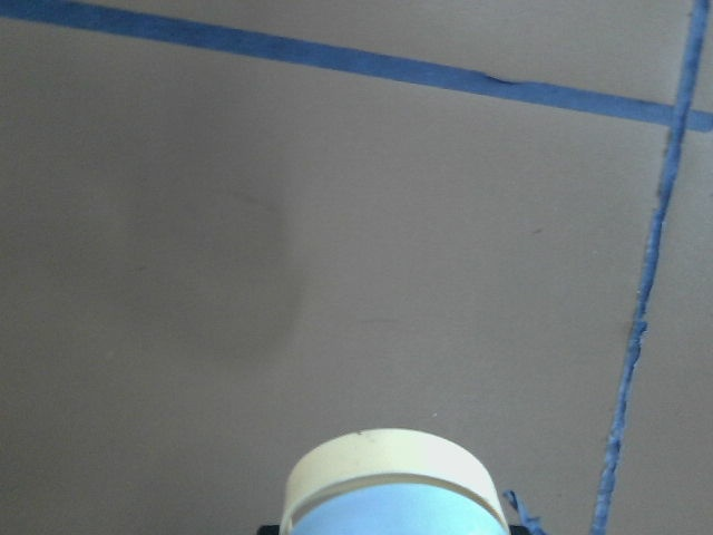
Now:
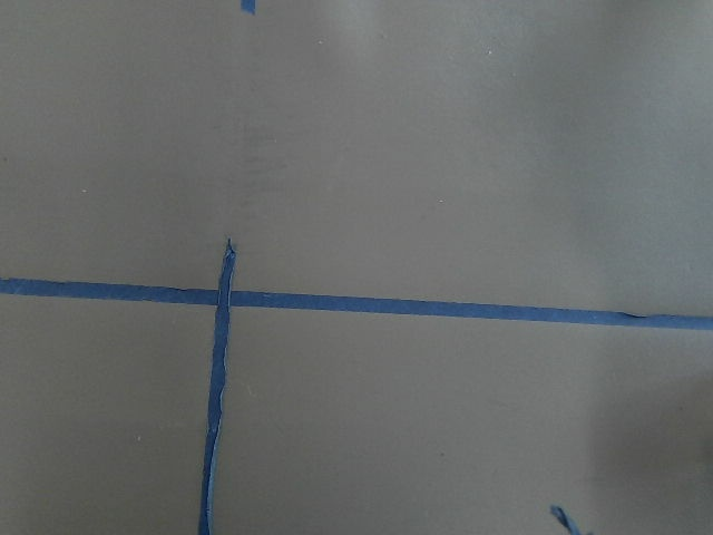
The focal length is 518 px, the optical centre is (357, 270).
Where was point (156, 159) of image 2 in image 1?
out of view
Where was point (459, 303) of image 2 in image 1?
[186, 26]
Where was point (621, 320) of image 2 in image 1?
[467, 86]
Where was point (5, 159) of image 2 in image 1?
out of view
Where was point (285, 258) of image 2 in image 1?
out of view
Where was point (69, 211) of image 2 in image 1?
out of view
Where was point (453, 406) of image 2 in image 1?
[166, 196]
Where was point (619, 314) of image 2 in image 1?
[467, 76]
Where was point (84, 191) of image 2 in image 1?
out of view
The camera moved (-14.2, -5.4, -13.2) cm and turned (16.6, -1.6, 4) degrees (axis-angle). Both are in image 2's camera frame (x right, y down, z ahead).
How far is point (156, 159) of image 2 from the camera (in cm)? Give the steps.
In image 1: out of view, so can't triangulate
Depth ≈ 34.8 cm
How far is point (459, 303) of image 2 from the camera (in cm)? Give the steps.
In image 1: (186, 26)
Lens distortion: small
Corrected for the turn = (186, 26) rotated by (-16.6, 1.6, -4) degrees = (205, 203)
Disparity in x = 205 − 459 = -254 px
Pixels from centre = 205 − 357 = -152 px
Depth = (focal length × move right − pixels from centre × move ahead) / disparity = (518 × (-14.2) − (-152) × (-13.2)) / (-254) = (-7355.6 − 2006.4) / (-254) = -9362 / (-254) = 36.9 cm
